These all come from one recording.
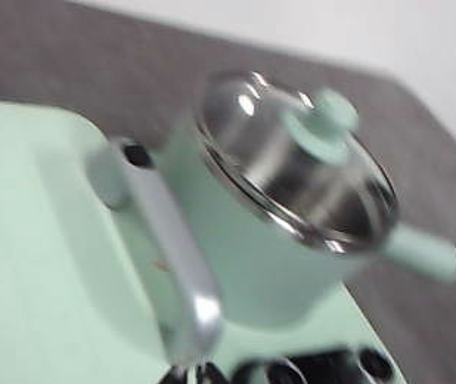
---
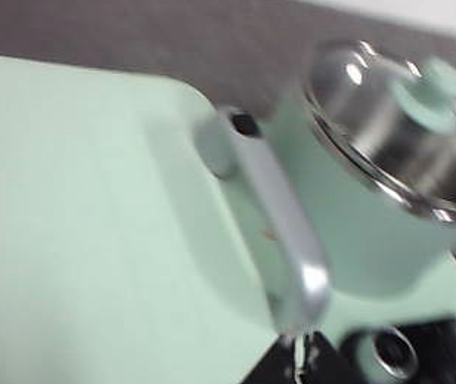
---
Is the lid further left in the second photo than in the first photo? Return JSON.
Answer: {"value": "no"}
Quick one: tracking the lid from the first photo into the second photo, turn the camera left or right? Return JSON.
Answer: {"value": "right"}
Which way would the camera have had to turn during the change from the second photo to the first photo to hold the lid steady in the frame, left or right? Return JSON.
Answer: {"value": "left"}
